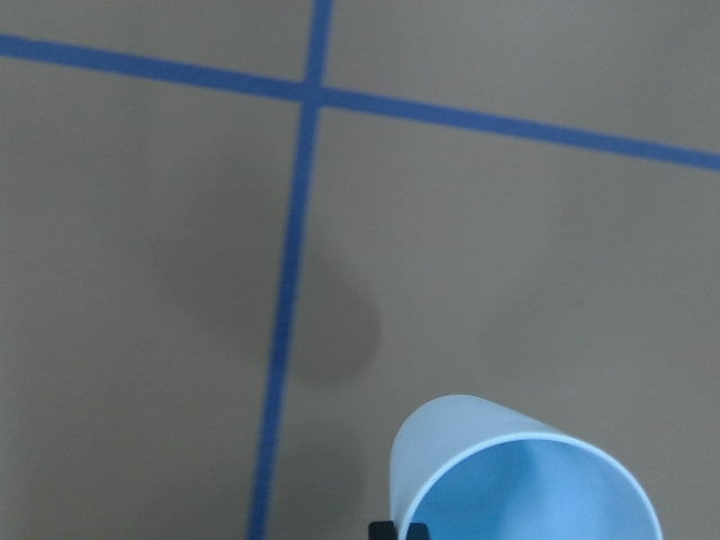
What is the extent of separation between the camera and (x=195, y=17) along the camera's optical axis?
0.258m

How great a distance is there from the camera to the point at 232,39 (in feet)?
0.862

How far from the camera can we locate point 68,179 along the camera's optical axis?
255 mm

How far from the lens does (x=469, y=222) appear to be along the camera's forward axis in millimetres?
296

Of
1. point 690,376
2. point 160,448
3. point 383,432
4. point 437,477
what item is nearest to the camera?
point 437,477

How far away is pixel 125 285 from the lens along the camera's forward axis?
0.868 ft

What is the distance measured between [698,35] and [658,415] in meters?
0.235

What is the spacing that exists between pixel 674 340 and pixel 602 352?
0.167 feet

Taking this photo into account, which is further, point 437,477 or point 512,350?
point 512,350

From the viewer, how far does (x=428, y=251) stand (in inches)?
11.53

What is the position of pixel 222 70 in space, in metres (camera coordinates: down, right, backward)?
(-0.102, -0.069, -0.263)

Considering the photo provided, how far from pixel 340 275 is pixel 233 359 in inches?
2.86

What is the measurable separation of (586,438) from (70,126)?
0.338 meters

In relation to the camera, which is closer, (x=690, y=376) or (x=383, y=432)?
(x=383, y=432)

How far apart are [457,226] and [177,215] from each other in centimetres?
15.1

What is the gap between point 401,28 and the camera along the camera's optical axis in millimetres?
278

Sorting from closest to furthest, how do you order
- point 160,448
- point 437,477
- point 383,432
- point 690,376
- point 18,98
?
1. point 437,477
2. point 18,98
3. point 160,448
4. point 383,432
5. point 690,376

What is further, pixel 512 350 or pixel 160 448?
pixel 512 350

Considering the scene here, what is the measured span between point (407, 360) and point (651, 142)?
0.196 meters

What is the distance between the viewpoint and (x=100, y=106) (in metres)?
0.254

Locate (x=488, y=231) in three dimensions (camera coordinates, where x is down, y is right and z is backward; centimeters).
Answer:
(-2.3, 7.4, -29.8)

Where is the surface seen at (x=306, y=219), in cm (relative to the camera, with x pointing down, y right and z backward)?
(-2.8, -2.9, -27.8)

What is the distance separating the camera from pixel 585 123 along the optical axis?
303 mm
